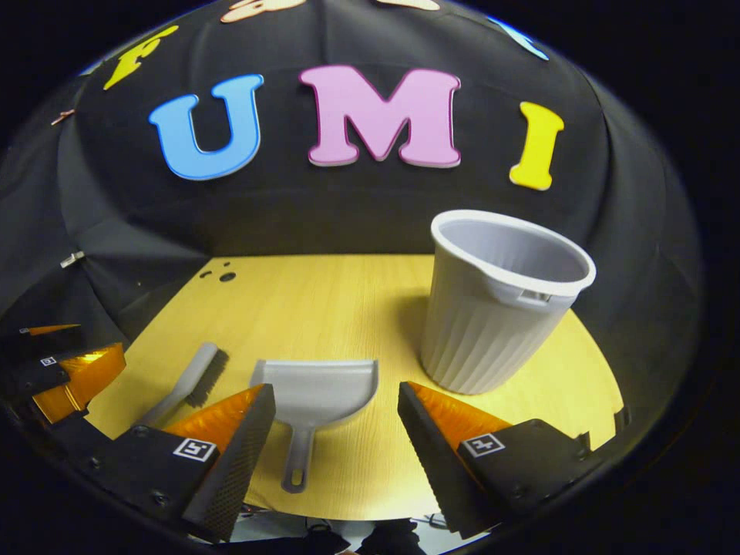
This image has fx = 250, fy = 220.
**Question:** Distance of point column 279, row 368 from the lens, in cm? Format: JSON
**Answer:** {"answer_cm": 36.3}

**Question:** From where this photo was taken, how far away is point column 272, row 201, in cm? Format: JSON
**Answer:** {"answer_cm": 56.2}

**Question:** Give the depth of point column 223, row 348 relative to the camera. (Unit: cm) Format: JSON
**Answer:** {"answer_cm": 41.3}

